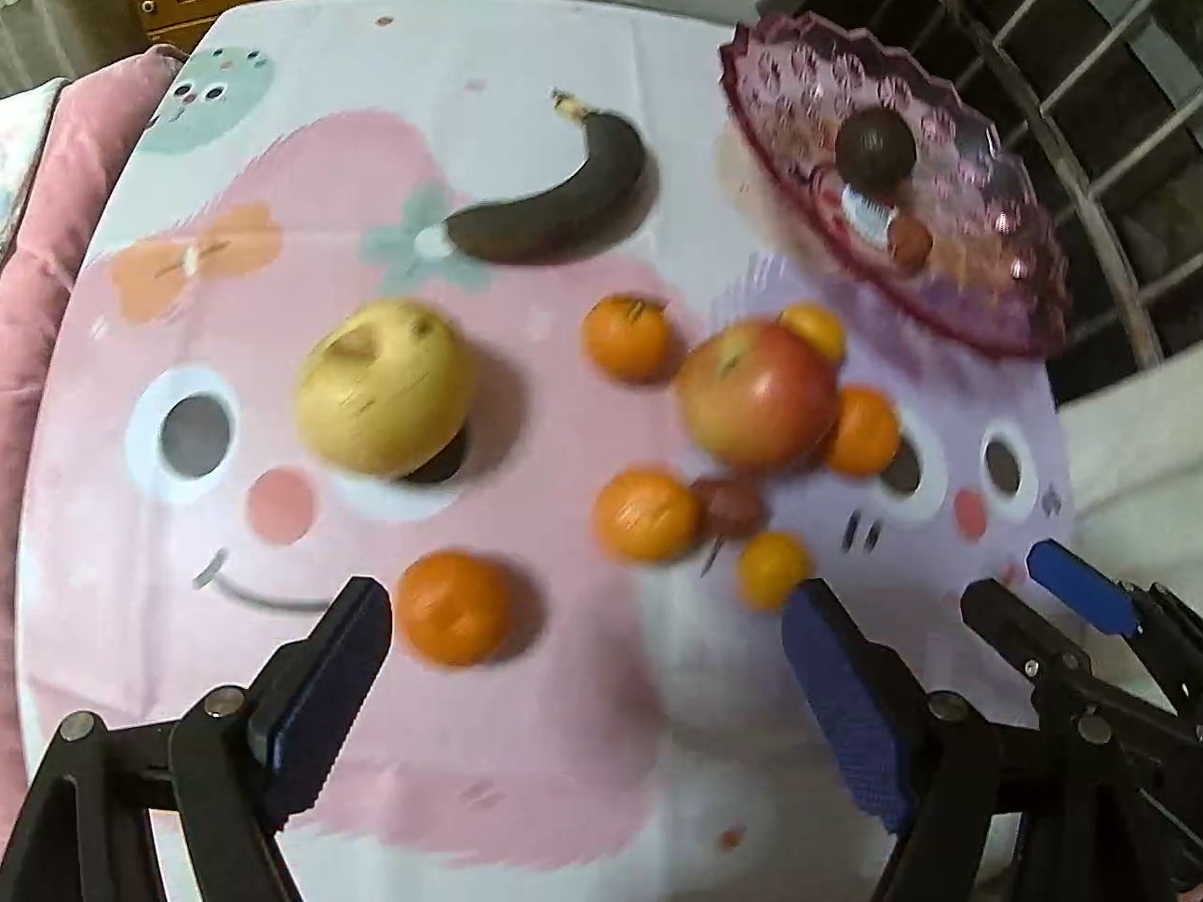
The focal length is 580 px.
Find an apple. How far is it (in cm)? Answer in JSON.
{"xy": [756, 396], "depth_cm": 21.3}
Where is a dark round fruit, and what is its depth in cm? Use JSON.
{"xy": [877, 146], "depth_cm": 29.8}
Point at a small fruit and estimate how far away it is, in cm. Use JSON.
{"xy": [910, 242], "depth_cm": 30.6}
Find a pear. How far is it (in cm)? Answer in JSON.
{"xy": [388, 386], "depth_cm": 18.8}
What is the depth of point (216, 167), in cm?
26.6
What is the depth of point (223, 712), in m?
0.06
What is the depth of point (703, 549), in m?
0.25
